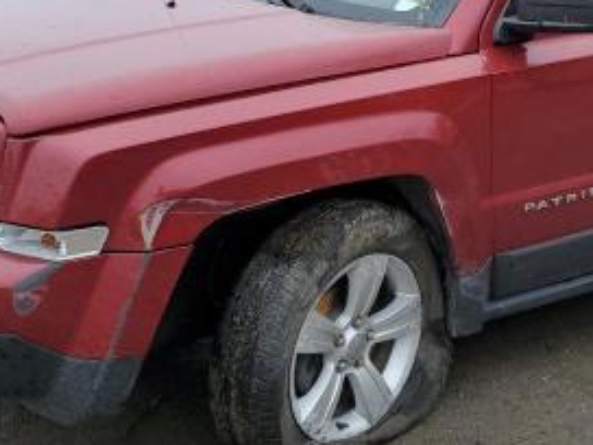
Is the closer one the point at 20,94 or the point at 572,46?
the point at 20,94

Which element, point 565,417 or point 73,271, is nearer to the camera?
point 73,271

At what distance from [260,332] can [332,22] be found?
0.96m

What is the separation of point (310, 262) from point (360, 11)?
841 mm

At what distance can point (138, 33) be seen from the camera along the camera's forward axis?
11.6 ft

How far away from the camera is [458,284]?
12.4 feet

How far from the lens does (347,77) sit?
343 cm

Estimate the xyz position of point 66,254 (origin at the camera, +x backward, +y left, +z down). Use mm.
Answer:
(-3044, 549, 74)

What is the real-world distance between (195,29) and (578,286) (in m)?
1.56

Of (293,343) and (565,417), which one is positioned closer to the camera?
(293,343)

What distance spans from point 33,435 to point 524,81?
186 cm

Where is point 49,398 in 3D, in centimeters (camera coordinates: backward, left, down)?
(-317, 61, 43)

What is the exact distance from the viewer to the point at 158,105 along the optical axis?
124 inches

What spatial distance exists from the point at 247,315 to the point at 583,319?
1898 millimetres

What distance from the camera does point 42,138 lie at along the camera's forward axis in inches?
119

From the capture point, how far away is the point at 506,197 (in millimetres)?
3779

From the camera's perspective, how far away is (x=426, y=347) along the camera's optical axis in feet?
12.6

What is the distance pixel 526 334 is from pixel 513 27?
1461mm

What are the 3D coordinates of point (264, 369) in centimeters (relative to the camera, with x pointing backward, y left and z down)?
(-337, 8, 39)

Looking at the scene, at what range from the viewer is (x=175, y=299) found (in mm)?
3449

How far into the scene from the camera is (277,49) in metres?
3.40
